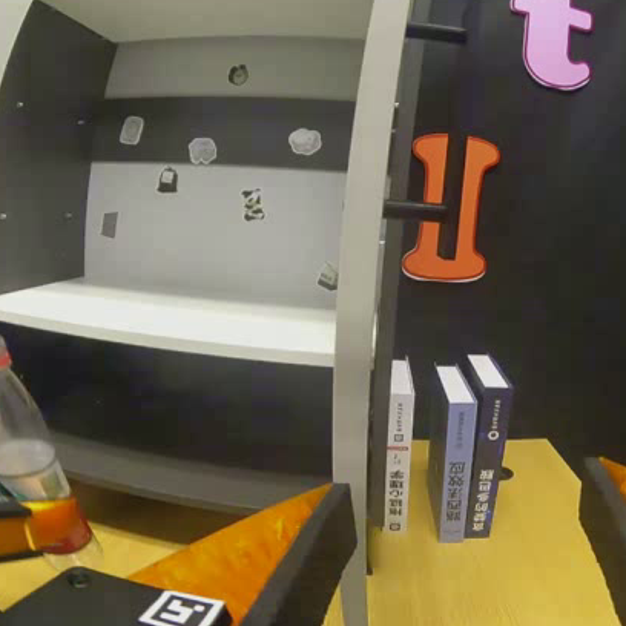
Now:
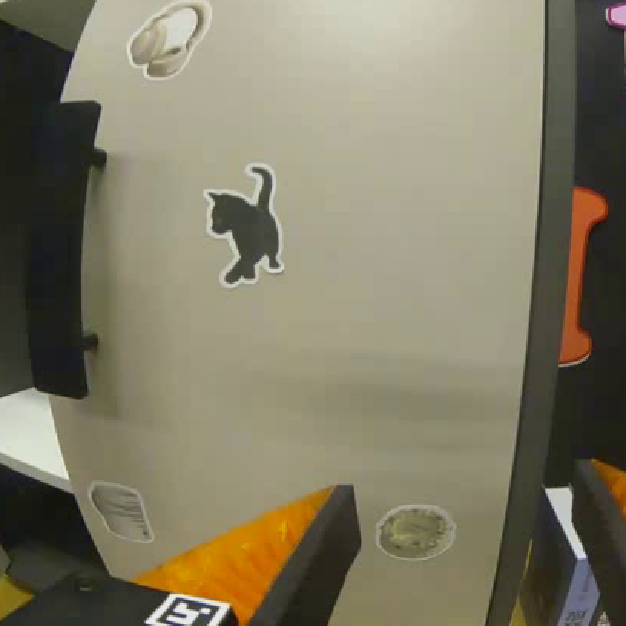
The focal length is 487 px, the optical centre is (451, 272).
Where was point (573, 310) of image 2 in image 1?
[468, 237]
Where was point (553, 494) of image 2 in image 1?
[439, 368]
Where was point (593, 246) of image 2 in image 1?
[486, 185]
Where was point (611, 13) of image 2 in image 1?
[515, 1]
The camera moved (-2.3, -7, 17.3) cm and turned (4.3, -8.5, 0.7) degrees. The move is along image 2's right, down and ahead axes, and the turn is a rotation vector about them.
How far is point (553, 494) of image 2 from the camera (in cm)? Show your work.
Same point in image 1: (439, 368)
Lens distortion: too large to triangulate
Depth by eye ≈ 48.5 cm
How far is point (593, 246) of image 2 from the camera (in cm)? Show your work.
Same point in image 1: (486, 185)
Lens distortion: too large to triangulate
Depth by eye ≈ 71.2 cm
